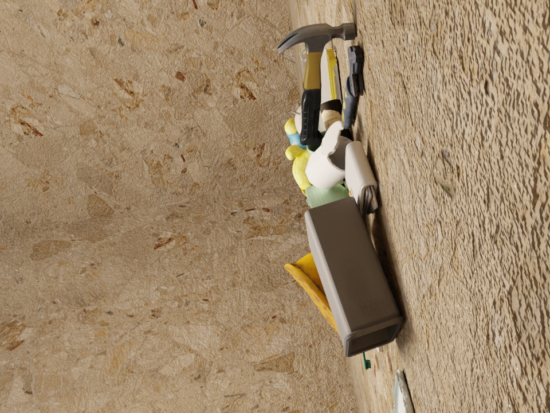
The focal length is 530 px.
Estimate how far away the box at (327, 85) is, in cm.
115.6
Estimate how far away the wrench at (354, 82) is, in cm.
89.4
